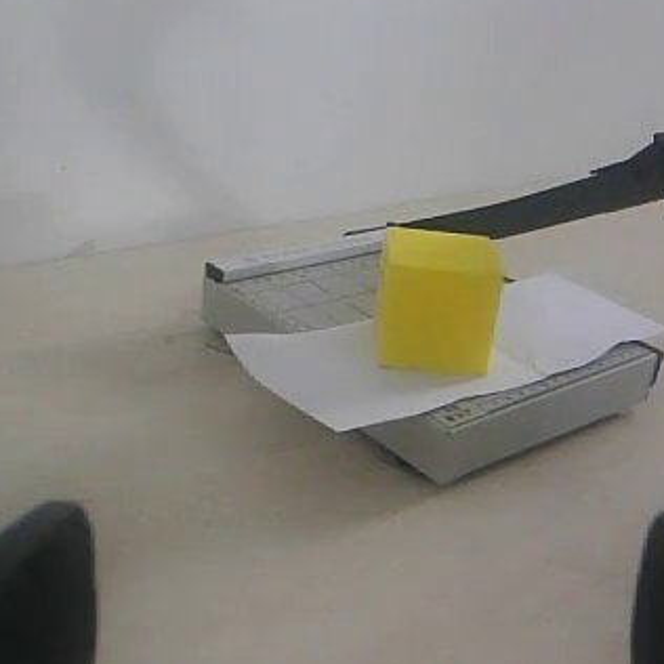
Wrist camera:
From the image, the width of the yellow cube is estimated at 2.6 inches.
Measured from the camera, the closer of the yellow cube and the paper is the yellow cube.
